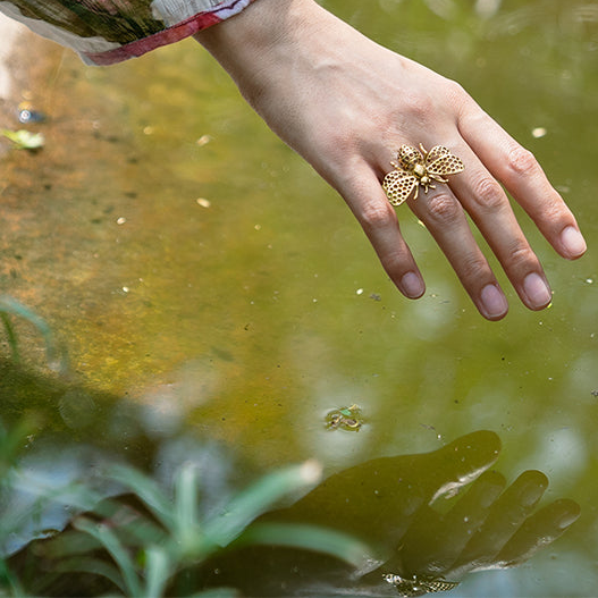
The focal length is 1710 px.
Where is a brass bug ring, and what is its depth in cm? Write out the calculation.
Position in the image: (419, 171)
Edge pixels: (384, 188), (456, 156)
Apparent span = √((456 - 384)² + (188 - 156)²) = 79 px
Physical span ≈ 3.6 cm
Distance = focal length × physical span / apparent span = 1710 × 3.6 / 79 = 77.9 cm
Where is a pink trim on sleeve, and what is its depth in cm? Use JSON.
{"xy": [194, 19], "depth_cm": 77.8}
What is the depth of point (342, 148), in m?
0.771
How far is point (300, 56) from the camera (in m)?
0.779
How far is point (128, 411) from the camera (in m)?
0.801
